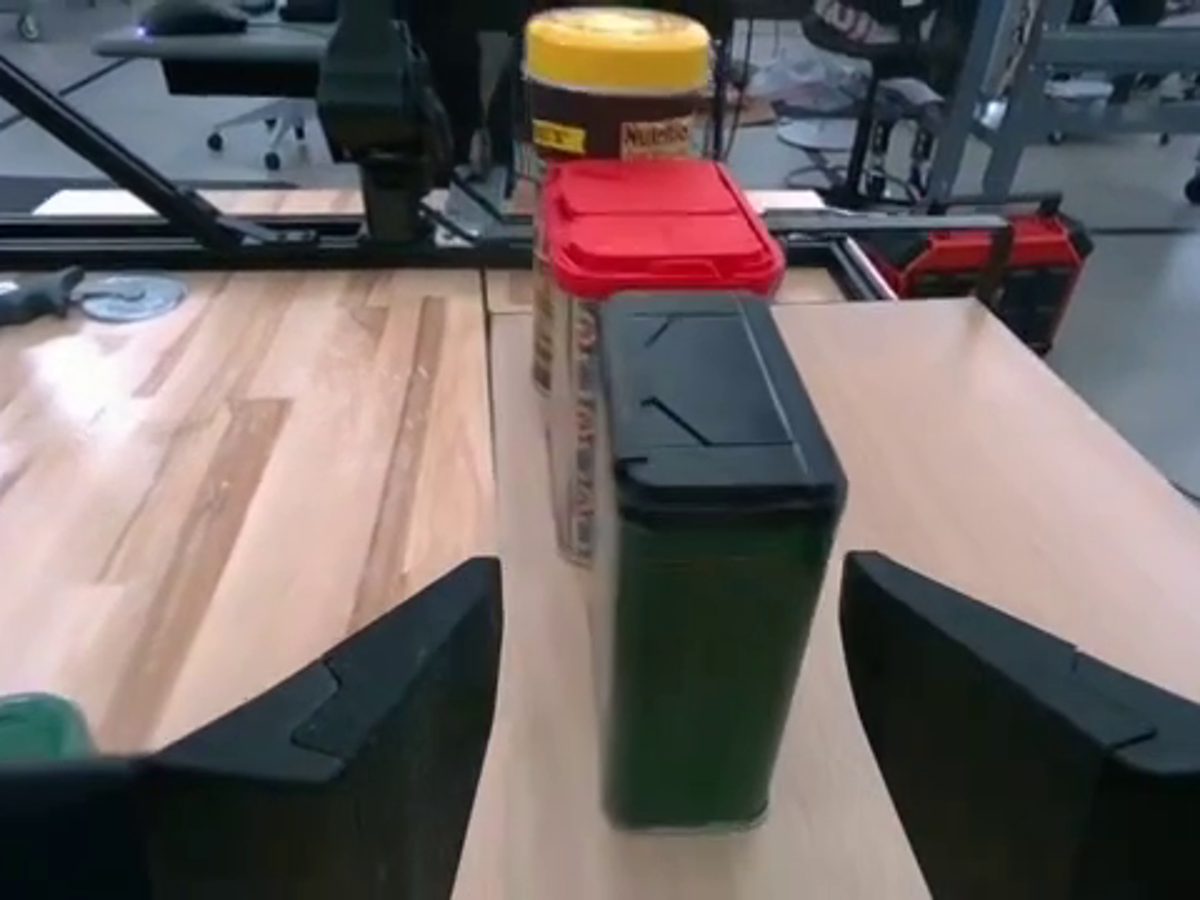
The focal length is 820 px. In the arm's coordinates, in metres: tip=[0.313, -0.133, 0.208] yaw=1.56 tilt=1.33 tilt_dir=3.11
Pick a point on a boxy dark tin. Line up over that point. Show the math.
Boxy dark tin: pixel (696, 588)
Going straight down, the gripper lands at: (680, 589)
Gap right in the image ≈ 0.002 m
Gap up in the image ≈ 0.002 m
Image right, in the arm's axes = (cos(yaw), sin(yaw)) = (cos(1.56), sin(1.56)) = (0.011, 1.000)
Image up, in the arm's axes = (-sin(yaw), cos(yaw)) = (-1.000, 0.011)
Move = gap right × image right + gap up × image up = 0.002 × (0.011, 1.000) + 0.002 × (-1.000, 0.011) = (-0.002, 0.002) m
Target = tip + move = (0.313, -0.133) + (-0.002, 0.002) = (0.311, -0.131) m
Distance to move = √((-0.002)² + 0.002²) = 0.003 m
Lined up already (within 0.02 m)? 0.003 < 0.02, so yes
